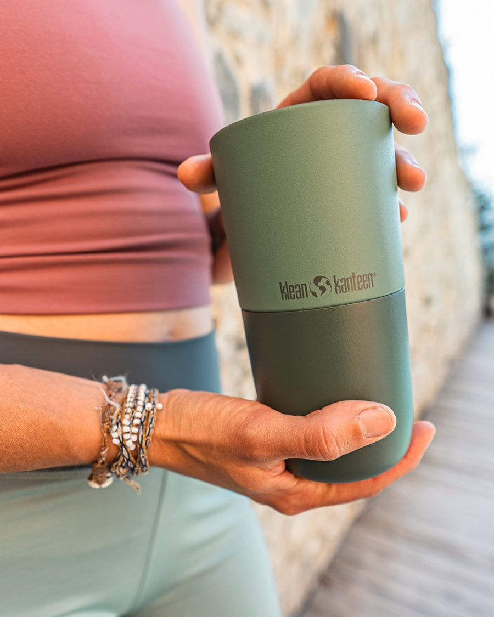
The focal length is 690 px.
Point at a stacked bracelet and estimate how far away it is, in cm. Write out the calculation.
Pixel: (127, 435)
Edge pixels: (107, 485), (142, 384)
Size in pixels = √((142 - 107)² + (485 - 384)²) = 107 px
True size ≈ 5.1 cm
Depth = focal length × true size / size in pixels = 690 × 5.1 / 107 = 32.9 cm
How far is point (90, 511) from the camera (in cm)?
36.0
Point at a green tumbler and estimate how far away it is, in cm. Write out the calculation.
Pixel: (321, 266)
Edge pixels: (293, 106), (355, 479)
Size in pixels = √((355 - 293)² + (479 - 106)²) = 378 px
True size ≈ 16.1 cm
Depth = focal length × true size / size in pixels = 690 × 16.1 / 378 = 29.4 cm
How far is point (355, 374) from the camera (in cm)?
30.1
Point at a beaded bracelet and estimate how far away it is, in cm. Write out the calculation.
Pixel: (106, 417)
Edge pixels: (97, 487), (114, 378)
Size in pixels = √((114 - 97)² + (487 - 378)²) = 110 px
True size ≈ 5.4 cm
Depth = focal length × true size / size in pixels = 690 × 5.4 / 110 = 33.9 cm
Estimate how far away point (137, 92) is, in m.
0.36
